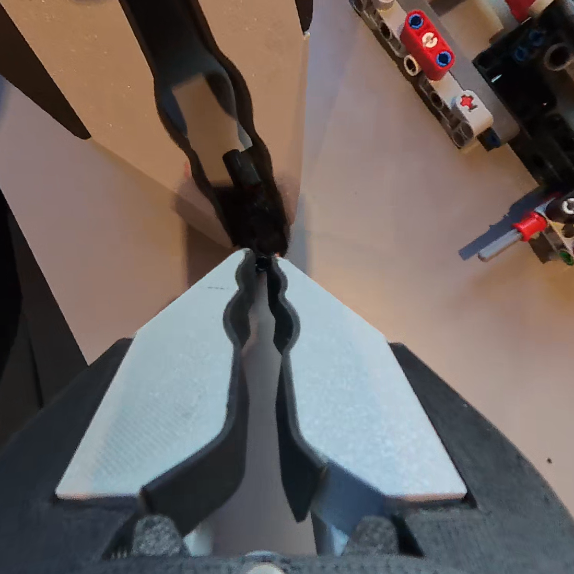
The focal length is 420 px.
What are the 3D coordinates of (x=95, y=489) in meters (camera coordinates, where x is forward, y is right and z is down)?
(0.062, -0.030, 0.031)

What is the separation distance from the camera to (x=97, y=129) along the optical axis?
11.6cm

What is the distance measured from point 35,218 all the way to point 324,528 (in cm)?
17.1

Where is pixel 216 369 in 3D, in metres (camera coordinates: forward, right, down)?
(0.087, -0.015, 0.017)

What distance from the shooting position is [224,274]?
120mm

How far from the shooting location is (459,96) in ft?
0.50

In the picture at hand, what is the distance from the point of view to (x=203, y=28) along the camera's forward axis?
0.11 metres

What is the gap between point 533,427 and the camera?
165 millimetres

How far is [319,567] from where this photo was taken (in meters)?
0.05

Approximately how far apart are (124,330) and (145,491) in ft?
0.38

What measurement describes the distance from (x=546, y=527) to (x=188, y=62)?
183mm

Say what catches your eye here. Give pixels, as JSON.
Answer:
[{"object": "tiny black pin", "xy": [260, 262]}]

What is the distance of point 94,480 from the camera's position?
0.06m

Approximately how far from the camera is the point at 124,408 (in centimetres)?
7.6

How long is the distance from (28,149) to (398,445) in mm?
181
